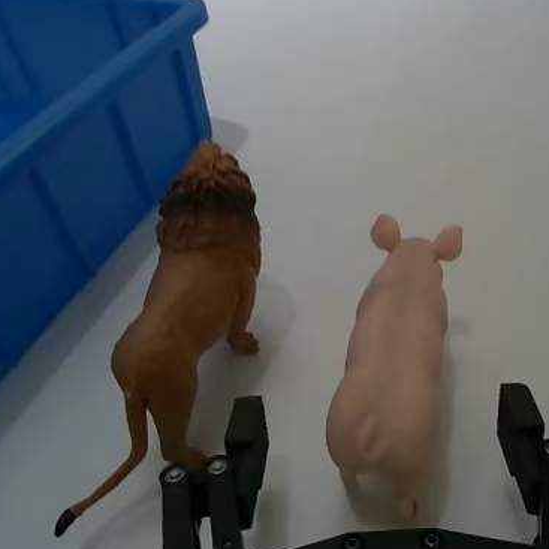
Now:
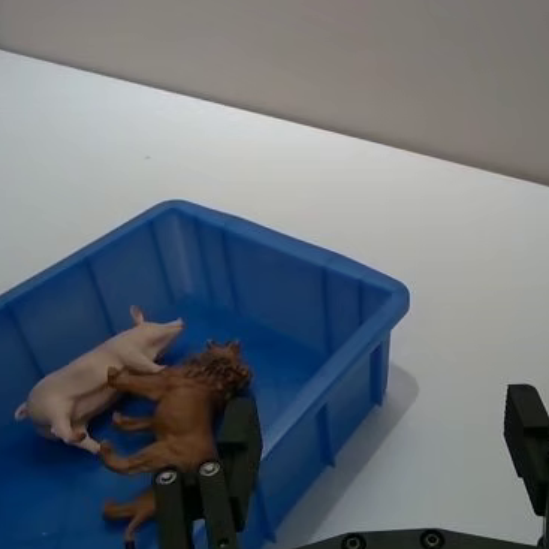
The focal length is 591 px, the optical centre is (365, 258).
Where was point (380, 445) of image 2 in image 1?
hidden
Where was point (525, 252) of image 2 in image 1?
[357, 13]
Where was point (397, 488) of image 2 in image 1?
hidden
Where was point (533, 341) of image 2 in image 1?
[367, 81]
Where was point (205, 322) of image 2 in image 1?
[1, 114]
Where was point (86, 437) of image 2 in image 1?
out of view
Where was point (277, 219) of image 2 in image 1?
hidden
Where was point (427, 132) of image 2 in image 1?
out of view
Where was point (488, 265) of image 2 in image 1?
[318, 28]
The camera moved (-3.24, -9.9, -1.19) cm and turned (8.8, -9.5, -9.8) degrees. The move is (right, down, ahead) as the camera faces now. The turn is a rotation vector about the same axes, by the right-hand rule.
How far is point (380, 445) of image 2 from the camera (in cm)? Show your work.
Match in image 1: hidden, so can't triangulate
Estimated depth ≈ 31.4 cm
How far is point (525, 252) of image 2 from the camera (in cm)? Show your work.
Match in image 1: (357, 13)
Lens distortion: small
Without the rotation = (357, 13) rotated by (-8.8, 9.5, 9.8) degrees = (487, 121)
Disparity in y = 121 - 252 = -131 px
Pixels from centre = 121 - 258 = -137 px
Depth = (focal length * move down - pixels from centre * move ahead) / disparity = (591 * (-9.9) - (-137) * (-1.19)) / (-131) = (-5850.9 - 163.03) / (-131) = -6013.93 / (-131) = 45.9 cm
